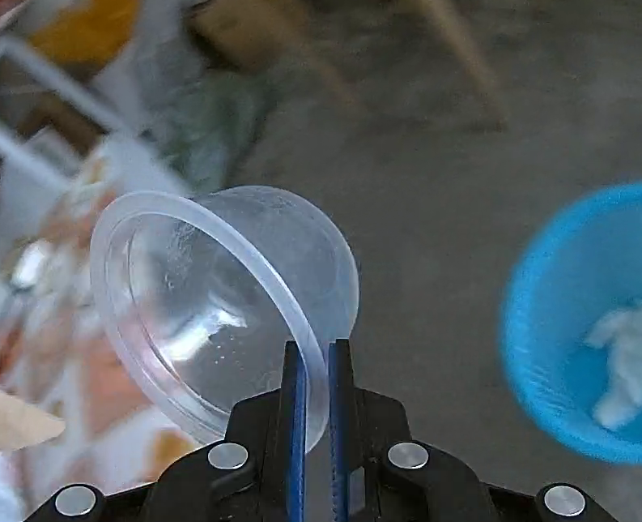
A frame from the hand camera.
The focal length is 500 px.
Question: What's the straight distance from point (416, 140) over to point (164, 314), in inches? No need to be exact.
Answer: 31 inches.

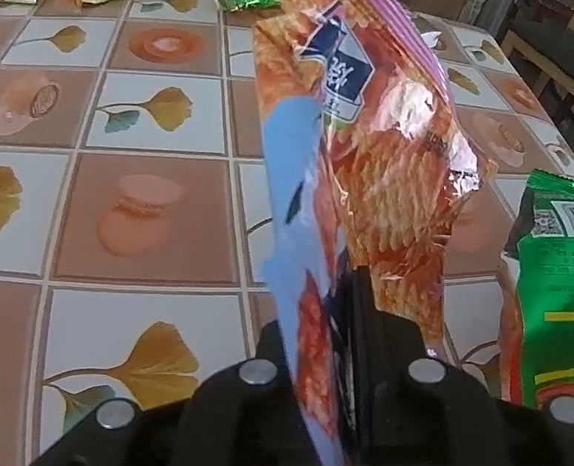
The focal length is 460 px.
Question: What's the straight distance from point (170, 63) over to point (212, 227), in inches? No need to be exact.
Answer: 7 inches.

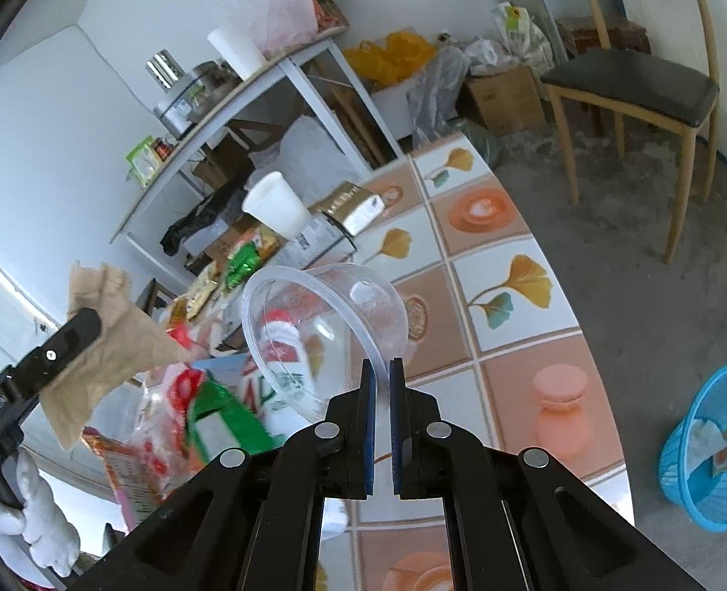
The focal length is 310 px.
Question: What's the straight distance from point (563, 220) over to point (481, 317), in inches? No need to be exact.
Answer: 28 inches.

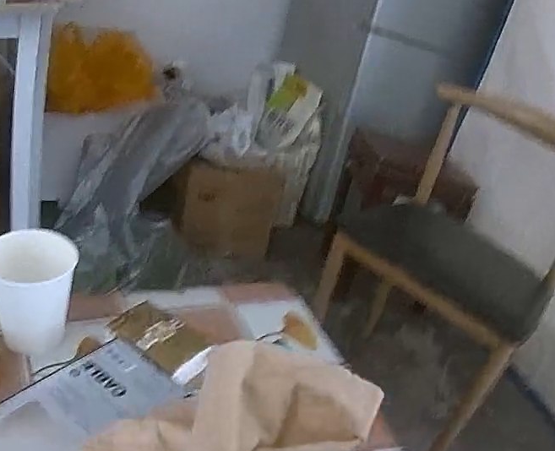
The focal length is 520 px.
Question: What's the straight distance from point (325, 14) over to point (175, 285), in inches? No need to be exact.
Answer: 45 inches.

